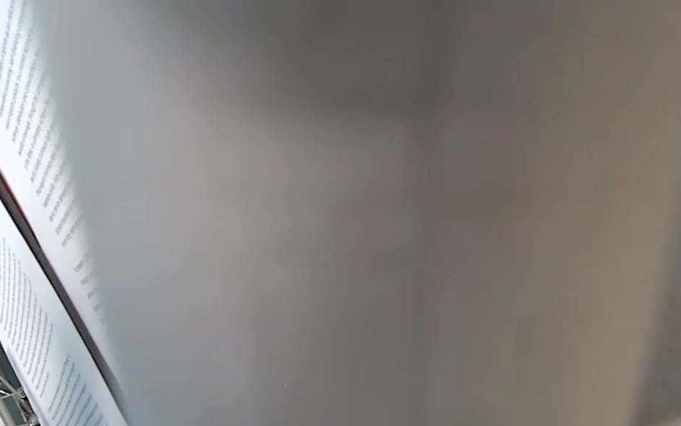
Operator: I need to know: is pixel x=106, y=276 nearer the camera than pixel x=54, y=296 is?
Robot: Yes.
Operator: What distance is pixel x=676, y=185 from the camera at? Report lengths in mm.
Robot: 61 millimetres.
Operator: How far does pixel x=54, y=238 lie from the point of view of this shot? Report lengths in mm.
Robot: 241 millimetres.
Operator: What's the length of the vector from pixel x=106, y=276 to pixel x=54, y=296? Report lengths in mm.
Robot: 77 millimetres.
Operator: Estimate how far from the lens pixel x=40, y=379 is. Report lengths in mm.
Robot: 362 millimetres.
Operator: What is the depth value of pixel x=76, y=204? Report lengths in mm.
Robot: 209 millimetres.
